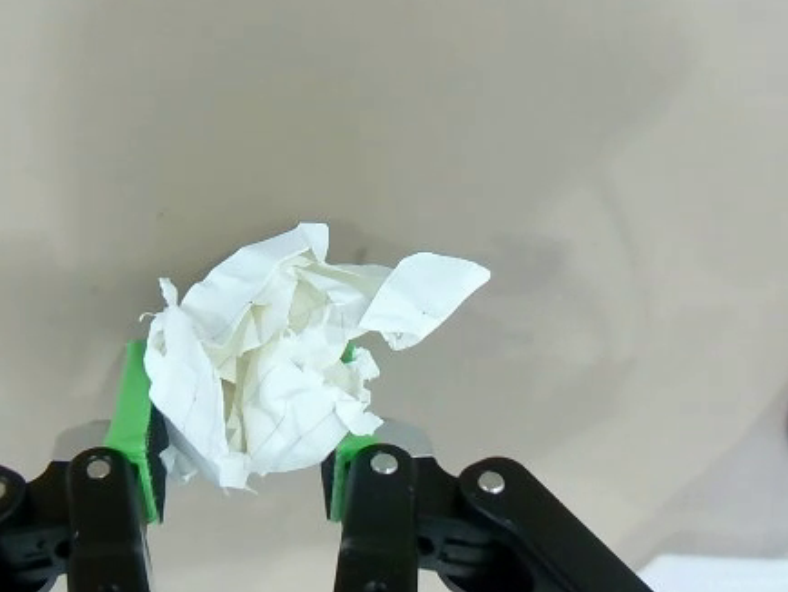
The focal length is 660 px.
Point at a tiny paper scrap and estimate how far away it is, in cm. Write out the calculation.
Location: (255, 367)
Edges: (155, 405), (489, 272)
Span in the image = sqrt((489 - 155)**2 + (405 - 272)**2) = 360 px
Actual span ~ 7.5 cm
Distance = focal length * actual span / span in the image = 660 * 7.5 / 360 = 13.8 cm
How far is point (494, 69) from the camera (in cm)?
12.3
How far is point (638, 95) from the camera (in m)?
0.126
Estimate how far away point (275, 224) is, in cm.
14.0
